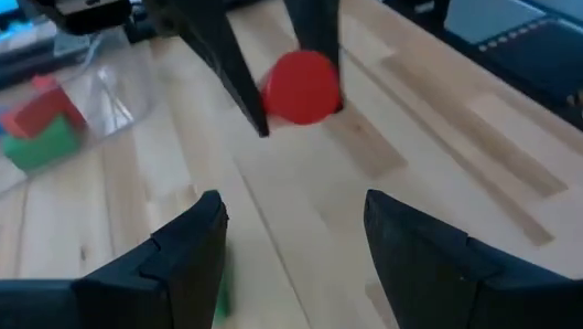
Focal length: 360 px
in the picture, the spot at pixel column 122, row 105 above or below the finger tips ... above
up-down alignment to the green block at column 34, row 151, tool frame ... 7.0 centimetres down
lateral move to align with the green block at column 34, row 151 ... 24.0 centimetres left
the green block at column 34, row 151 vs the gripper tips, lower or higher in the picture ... higher
